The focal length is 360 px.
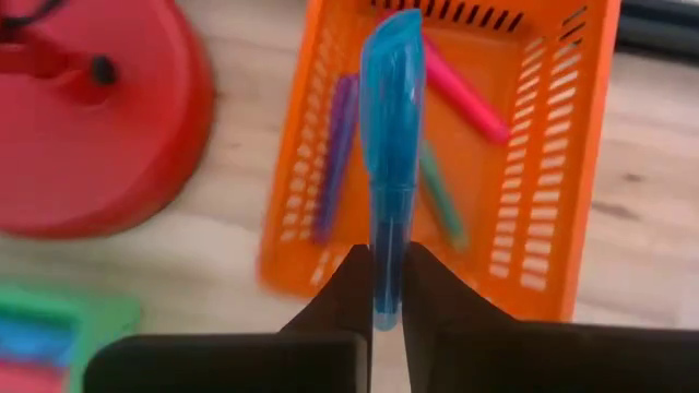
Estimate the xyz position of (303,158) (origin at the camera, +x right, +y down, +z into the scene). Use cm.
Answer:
(-1.8, -1.7, 14.7)

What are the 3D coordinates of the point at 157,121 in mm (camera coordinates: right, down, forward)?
(-89, -37, 167)

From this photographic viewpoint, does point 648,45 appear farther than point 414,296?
Yes

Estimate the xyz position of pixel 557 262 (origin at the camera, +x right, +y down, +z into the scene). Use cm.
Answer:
(7.9, 2.4, 13.2)

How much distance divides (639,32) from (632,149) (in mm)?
59

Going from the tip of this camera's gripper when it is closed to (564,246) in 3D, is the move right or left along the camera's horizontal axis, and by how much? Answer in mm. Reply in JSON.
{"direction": "right", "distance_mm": 71}

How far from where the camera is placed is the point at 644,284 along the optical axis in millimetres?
183

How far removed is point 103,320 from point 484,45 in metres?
0.222

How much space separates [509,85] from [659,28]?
0.078 m

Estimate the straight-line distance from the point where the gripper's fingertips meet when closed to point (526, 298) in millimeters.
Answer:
73

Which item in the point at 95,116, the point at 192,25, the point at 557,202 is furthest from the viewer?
the point at 192,25

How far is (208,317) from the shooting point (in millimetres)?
185

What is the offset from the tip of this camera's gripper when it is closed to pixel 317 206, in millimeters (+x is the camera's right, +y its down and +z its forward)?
(-25, -15, 64)

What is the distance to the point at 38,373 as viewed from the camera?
0.546 ft

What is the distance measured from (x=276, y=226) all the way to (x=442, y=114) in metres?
0.109

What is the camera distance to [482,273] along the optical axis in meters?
0.174

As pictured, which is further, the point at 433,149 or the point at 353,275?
the point at 433,149

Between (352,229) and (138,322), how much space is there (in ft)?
0.399

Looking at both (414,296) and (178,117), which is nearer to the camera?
(414,296)

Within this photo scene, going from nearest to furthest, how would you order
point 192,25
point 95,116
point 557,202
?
1. point 557,202
2. point 95,116
3. point 192,25

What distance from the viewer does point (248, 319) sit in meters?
0.185

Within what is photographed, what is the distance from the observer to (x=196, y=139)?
17.6cm

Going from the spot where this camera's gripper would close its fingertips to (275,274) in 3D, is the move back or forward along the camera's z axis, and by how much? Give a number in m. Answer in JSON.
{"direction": "forward", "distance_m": 0.023}

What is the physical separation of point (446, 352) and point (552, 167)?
11.6 centimetres

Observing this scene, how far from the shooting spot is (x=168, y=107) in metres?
0.167

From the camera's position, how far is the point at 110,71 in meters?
0.153

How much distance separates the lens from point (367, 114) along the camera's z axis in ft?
0.283
